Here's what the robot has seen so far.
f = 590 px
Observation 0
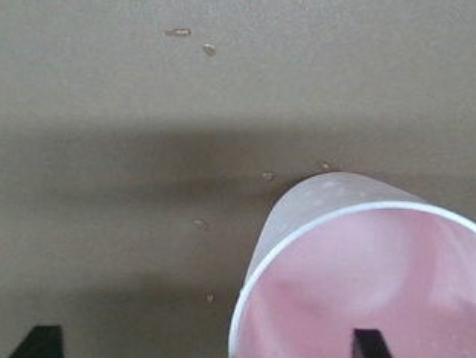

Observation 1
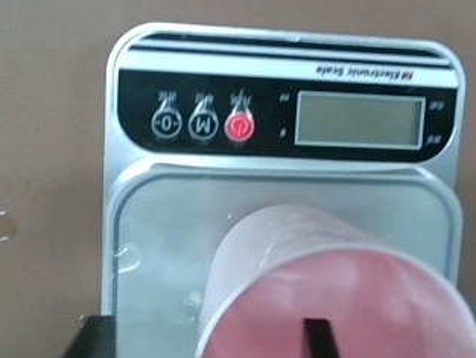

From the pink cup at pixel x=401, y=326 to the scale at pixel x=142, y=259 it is 10 cm.
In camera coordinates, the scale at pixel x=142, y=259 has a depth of 23 cm.
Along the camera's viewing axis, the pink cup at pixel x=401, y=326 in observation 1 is 21 cm out.
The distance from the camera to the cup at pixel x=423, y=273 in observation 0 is 21 cm.
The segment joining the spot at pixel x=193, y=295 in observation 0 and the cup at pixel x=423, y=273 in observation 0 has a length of 9 cm.
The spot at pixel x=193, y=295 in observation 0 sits 23 cm from the camera.
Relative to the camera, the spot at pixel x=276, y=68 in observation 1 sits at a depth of 24 cm.
